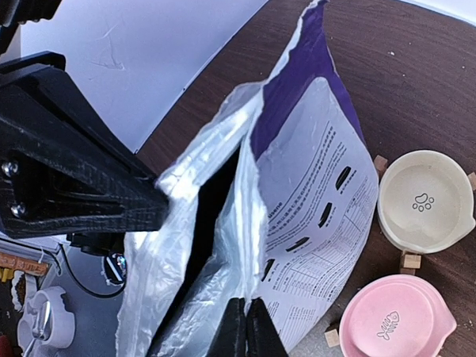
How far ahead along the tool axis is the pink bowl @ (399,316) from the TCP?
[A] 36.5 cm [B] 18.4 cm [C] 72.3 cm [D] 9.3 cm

[D] 9.3 cm

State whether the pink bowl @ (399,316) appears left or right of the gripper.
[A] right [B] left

[A] right

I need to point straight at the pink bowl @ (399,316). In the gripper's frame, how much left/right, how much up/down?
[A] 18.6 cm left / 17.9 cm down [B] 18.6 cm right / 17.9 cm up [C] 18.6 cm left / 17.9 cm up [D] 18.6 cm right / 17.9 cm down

[D] 18.6 cm right / 17.9 cm down

